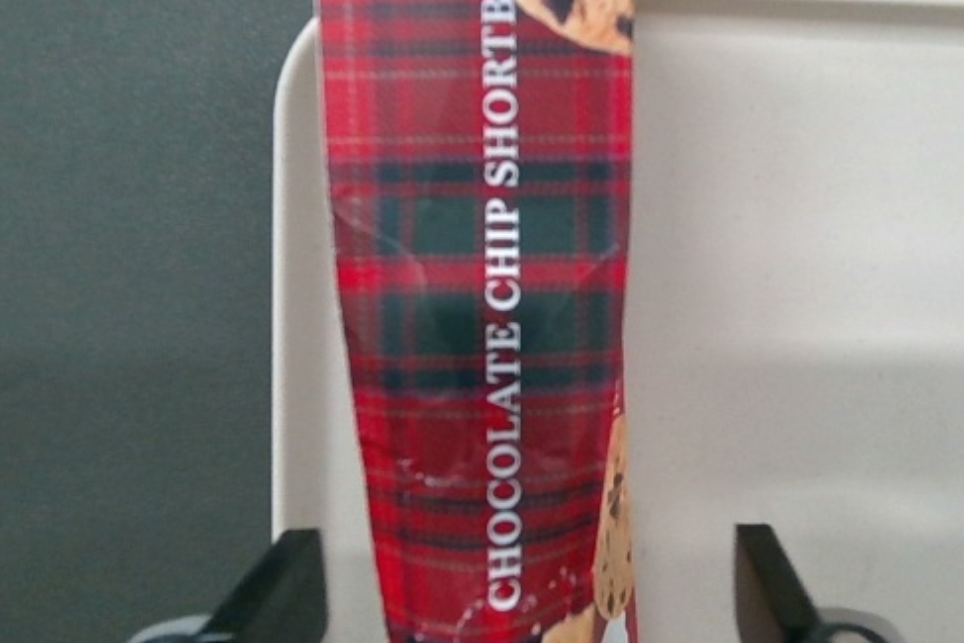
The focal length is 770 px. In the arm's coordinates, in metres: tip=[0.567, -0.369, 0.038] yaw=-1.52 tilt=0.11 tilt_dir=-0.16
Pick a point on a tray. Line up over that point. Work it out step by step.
Tray: at (919, 293)
Where the gripper would land: (523, 535)
Gap right in the picture ≈ 0.100 m
Gap up in the picture ≈ 0.048 m
Picture right, in the arm's axes = (cos(yaw), sin(yaw)) = (cos(-1.52), sin(-1.52)) = (0.051, -0.999)
Picture up, in the arm's axes = (-sin(yaw), cos(yaw)) = (0.999, 0.051)
Move = gap right × picture right + gap up × picture up = 0.100 × (0.051, -0.999) + 0.048 × (0.999, 0.051) = (0.053, -0.097) m
Goal = tip + move = (0.567, -0.369) + (0.053, -0.097) = (0.620, -0.466) m
Length of the move = √(0.053² + (-0.097)²) = 0.111 m
Lined up already (within 0.02 m)? 0.111 ≥ 0.02, so no
